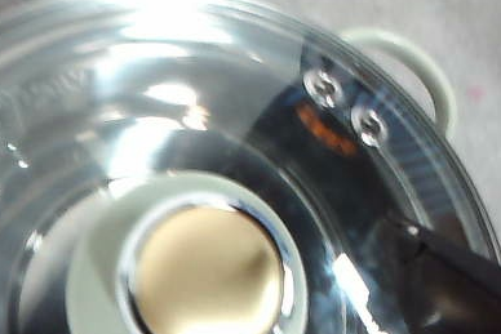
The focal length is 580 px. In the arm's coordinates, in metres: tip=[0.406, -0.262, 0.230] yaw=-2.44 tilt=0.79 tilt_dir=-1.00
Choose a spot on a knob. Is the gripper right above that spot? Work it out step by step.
Knob: at (196, 290)
Spot straight below the gripper: (175, 254)
Error right in the image ≈ 0.006 m
Error up in the image ≈ -0.009 m
Image right, in the arm's axes = (cos(yaw), sin(yaw)) = (cos(-2.44), sin(-2.44)) = (-0.764, -0.645)
Image up, in the arm's axes = (-sin(yaw), cos(yaw)) = (0.645, -0.764)
Move = error right × image right + error up × image up = 0.006 × (-0.764, -0.645) + (-0.009) × (0.645, -0.764) = (-0.010, 0.003) m
Target = tip + move = (0.406, -0.262) + (-0.010, 0.003) = (0.396, -0.259) m
Length of the move = √((-0.010)² + 0.003²) = 0.010 m
Lined up (within 0.02 m)? 0.010 < 0.02, so yes
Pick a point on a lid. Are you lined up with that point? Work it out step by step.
Lid: at (23, 142)
Spot straight below the gripper: (175, 254)
Error right in the image ≈ -0.056 m
Error up in the image ≈ 0.063 m
Image right, in the arm's axes = (cos(yaw), sin(yaw)) = (cos(-2.44), sin(-2.44)) = (-0.764, -0.645)
Image up, in the arm's axes = (-sin(yaw), cos(yaw)) = (0.645, -0.764)
Move = error right × image right + error up × image up = -0.056 × (-0.764, -0.645) + 0.063 × (0.645, -0.764) = (0.083, -0.012) m
Target = tip + move = (0.406, -0.262) + (0.083, -0.012) = (0.489, -0.274) m
Length of the move = √(0.083² + (-0.012)²) = 0.084 m
Lined up (within 0.02 m)? 0.084 ≥ 0.02, so no
